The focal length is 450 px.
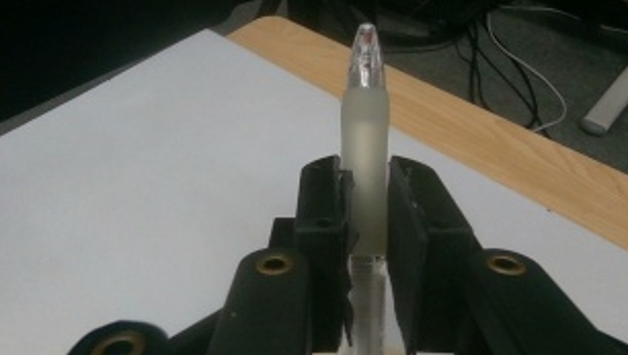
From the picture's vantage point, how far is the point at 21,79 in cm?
66.6

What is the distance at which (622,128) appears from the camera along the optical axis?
1289mm

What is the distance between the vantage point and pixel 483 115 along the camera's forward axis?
1.395 ft

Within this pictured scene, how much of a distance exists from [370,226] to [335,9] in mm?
1532

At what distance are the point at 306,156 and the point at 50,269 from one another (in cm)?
20.3

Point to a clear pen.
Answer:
(364,163)

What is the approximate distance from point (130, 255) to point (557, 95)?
144.9 cm

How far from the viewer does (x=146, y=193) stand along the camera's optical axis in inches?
13.69

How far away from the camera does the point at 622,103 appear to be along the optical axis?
130.7cm

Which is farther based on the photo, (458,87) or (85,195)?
(458,87)

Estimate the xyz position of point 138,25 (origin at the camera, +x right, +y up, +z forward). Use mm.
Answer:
(-324, 281, 821)

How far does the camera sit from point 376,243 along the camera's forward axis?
0.289ft

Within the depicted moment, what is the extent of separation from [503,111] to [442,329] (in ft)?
4.656

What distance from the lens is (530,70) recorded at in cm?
148.4

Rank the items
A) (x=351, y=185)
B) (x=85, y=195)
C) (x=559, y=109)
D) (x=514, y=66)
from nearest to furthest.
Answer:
1. (x=351, y=185)
2. (x=85, y=195)
3. (x=559, y=109)
4. (x=514, y=66)

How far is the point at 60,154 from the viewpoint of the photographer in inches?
14.99

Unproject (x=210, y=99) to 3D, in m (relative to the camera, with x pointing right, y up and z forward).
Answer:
(-0.099, 0.074, 0.424)

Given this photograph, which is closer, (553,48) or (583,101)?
(583,101)
